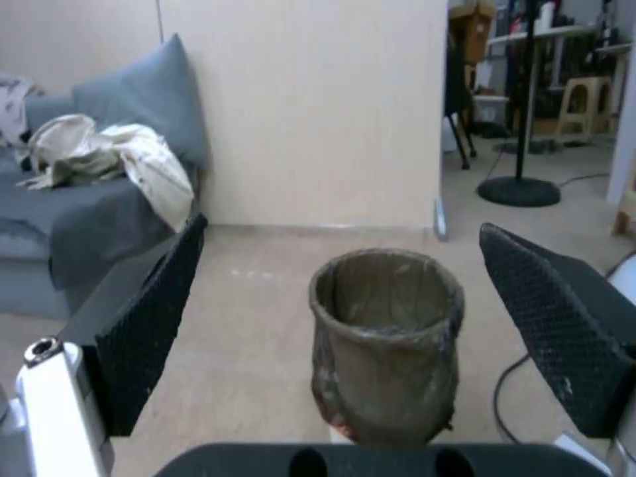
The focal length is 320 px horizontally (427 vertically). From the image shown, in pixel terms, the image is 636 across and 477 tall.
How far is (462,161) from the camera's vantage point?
2512mm

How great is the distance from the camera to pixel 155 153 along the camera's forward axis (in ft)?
4.60

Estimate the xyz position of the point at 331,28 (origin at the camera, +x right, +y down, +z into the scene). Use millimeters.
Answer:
(54, -707, 1423)

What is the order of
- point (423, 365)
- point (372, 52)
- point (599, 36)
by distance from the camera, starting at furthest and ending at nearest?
point (599, 36) → point (372, 52) → point (423, 365)

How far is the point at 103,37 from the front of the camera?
5.462ft

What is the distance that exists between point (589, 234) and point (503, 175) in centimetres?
92.2

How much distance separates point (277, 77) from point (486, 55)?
3.52 m

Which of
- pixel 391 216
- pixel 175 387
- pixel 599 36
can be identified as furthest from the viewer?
pixel 599 36

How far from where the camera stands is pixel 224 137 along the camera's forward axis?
1.65 metres

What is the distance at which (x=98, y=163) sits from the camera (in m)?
1.30

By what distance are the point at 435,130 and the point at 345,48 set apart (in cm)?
48.6

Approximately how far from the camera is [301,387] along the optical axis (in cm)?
75.9

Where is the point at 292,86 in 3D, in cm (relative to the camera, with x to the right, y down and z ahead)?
(-12.6, -54.6, 151.8)

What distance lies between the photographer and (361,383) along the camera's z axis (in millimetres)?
485

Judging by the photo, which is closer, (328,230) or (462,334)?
(462,334)

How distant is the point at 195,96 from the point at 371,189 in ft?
3.07

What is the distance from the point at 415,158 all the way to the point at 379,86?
0.958 feet

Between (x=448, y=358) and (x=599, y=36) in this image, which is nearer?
(x=448, y=358)

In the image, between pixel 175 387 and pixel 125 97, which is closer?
pixel 175 387

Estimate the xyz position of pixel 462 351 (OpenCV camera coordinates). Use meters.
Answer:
(0.370, 0.214, 0.830)

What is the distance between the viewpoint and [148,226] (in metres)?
1.33

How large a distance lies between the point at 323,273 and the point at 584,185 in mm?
2046

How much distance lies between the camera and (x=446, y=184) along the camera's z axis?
2.12 m
